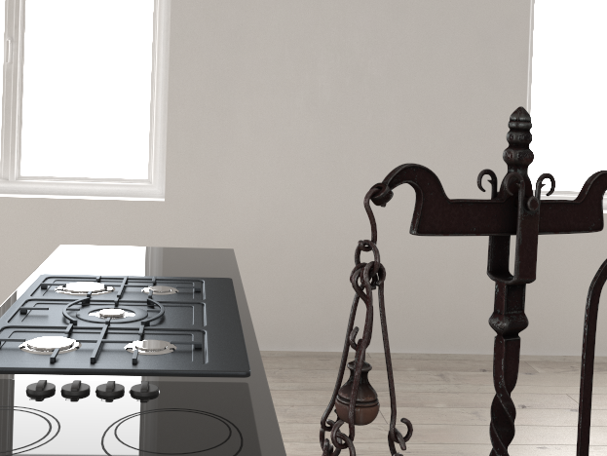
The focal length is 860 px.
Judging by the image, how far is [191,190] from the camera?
15.8 feet

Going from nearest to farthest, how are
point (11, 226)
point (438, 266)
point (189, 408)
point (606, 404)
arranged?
point (189, 408) < point (606, 404) < point (11, 226) < point (438, 266)

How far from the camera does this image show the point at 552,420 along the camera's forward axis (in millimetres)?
4102

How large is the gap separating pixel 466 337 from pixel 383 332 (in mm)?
4503

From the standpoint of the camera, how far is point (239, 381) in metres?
1.54

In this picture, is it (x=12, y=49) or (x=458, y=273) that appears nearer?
(x=12, y=49)

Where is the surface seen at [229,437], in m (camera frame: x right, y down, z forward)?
(-0.11, 0.29, 1.27)

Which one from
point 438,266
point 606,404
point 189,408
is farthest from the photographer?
point 438,266

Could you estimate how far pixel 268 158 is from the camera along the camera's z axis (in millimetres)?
4847

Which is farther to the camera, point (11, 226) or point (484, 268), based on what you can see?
point (484, 268)

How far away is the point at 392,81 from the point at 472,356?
5.31ft

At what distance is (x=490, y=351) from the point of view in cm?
516

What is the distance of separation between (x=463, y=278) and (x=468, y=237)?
0.78 ft

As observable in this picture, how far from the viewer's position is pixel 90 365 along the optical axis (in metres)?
1.56

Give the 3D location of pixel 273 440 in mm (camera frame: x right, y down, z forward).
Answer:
(-45, 301, 1280)

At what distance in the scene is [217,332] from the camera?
71.8 inches

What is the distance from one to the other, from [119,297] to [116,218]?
2.77 m

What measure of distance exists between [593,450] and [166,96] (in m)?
2.82

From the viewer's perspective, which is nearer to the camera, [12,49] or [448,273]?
[12,49]

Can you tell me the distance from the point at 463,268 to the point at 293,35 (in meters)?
1.65

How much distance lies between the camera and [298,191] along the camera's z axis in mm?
4894

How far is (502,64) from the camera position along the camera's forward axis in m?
4.94

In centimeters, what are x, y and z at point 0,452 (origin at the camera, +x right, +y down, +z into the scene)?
(-40, 30, 117)
